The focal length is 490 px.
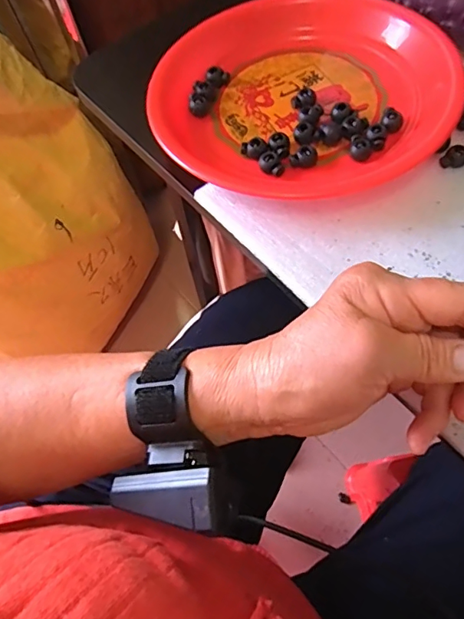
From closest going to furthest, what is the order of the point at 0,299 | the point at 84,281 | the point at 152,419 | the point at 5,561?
the point at 5,561
the point at 152,419
the point at 0,299
the point at 84,281

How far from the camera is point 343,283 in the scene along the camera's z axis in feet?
0.77

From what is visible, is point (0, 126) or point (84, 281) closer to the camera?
point (0, 126)

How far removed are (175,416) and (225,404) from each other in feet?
0.09

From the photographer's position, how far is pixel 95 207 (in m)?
0.87

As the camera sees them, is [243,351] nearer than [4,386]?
Yes

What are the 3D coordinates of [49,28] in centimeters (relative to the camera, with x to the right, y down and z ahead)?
(-28.2, -43.4, 75.7)

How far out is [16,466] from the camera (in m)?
0.28

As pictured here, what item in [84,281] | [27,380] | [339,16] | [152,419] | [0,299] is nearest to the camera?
[152,419]

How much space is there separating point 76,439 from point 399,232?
24.0 centimetres

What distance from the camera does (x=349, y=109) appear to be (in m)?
0.35

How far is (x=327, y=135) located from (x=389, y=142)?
4.6 centimetres

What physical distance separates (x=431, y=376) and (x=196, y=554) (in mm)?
176

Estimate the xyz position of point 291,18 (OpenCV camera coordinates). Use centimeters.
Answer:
(5.1, -24.7, 41.1)

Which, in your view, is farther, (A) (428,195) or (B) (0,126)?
(B) (0,126)

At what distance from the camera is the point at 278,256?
323 mm

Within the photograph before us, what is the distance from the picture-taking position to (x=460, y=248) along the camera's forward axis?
0.32 metres

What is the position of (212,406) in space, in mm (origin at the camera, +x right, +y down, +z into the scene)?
(-10, 50, 251)

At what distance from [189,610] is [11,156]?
0.75 metres

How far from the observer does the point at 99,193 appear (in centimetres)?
86.2

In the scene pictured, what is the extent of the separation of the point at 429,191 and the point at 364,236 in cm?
6.0

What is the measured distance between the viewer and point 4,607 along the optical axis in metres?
0.19

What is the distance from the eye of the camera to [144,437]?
265 millimetres
